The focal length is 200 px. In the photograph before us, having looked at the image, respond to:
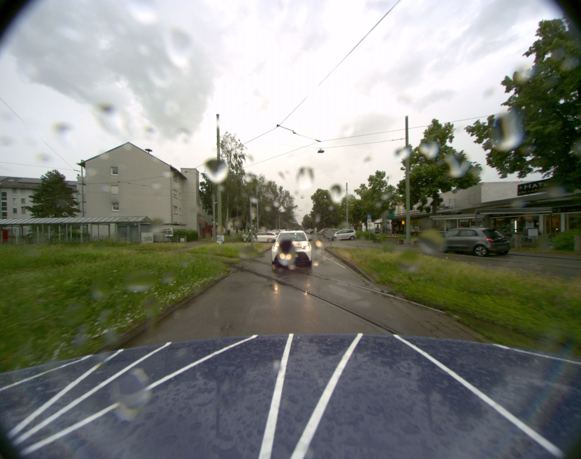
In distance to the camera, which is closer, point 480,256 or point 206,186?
point 480,256

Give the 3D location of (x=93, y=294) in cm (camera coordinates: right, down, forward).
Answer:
(-398, 125, 409)

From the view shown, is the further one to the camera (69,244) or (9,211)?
(9,211)

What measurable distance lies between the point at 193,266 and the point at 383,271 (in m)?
6.37

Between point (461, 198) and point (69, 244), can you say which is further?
point (461, 198)

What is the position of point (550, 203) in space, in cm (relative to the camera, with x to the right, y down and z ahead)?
(2109, -233, 1662)

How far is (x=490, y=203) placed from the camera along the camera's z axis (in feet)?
66.5

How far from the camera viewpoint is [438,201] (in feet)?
77.4

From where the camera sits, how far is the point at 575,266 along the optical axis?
26.3ft

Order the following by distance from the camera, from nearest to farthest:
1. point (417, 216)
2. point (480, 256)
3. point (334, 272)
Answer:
point (334, 272) → point (480, 256) → point (417, 216)

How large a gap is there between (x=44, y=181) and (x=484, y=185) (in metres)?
82.5

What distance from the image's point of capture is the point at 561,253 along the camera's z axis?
35.0ft

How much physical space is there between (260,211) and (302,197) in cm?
977

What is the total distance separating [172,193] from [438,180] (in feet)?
115

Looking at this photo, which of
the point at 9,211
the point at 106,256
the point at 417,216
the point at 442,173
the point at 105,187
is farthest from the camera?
the point at 9,211

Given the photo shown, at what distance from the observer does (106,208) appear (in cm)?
2965

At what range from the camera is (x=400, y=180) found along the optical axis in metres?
23.5

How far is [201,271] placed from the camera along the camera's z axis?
6.81m

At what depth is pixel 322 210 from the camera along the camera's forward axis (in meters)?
57.3

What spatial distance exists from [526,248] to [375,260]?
13.8 metres

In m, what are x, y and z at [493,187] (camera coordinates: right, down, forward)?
(22.07, -4.85, 22.26)

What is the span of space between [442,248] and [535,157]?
20.9 ft

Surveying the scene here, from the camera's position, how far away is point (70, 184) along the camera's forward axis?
51588 millimetres
